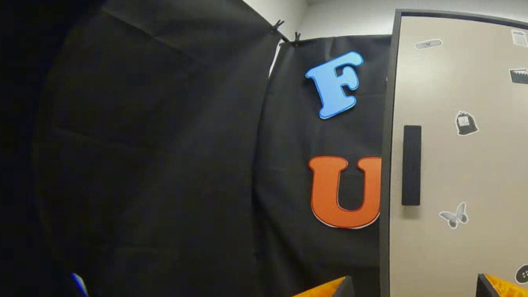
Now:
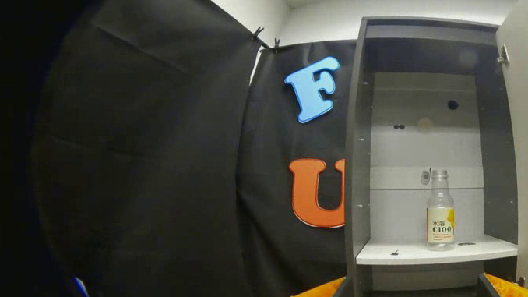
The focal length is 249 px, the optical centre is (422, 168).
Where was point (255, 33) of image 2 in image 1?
[275, 25]
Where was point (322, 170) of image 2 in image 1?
[343, 168]
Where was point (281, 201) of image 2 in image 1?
[299, 200]
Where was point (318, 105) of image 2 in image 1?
[341, 101]
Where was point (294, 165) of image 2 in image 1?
[314, 163]
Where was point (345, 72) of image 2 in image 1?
[369, 67]
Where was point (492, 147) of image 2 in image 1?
hidden
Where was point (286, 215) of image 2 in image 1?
[304, 214]
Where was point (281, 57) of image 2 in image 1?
[301, 51]
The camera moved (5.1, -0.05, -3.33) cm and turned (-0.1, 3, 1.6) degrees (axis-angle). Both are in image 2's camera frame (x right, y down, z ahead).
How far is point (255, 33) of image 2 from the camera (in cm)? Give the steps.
In image 1: (275, 25)
Lens distortion: too large to triangulate
Depth by eye ~ 84.1 cm
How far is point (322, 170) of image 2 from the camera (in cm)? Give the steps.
In image 1: (343, 168)
Lens distortion: too large to triangulate
Depth by eye ~ 90.3 cm
